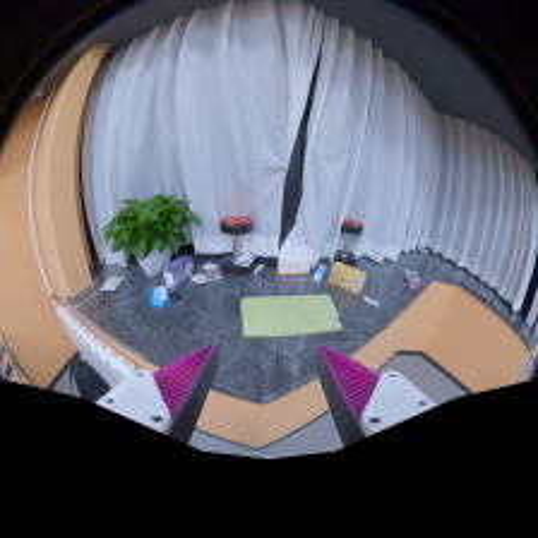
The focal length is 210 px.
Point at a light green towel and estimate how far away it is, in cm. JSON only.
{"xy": [291, 315], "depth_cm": 77.3}
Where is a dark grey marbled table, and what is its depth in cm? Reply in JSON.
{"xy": [229, 356], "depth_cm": 60.4}
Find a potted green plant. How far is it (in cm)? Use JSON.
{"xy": [152, 229], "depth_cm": 78.8}
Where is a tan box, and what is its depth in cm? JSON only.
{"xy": [349, 277], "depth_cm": 95.8}
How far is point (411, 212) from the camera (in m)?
1.30
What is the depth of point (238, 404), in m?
0.53
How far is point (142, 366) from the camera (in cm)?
56.9
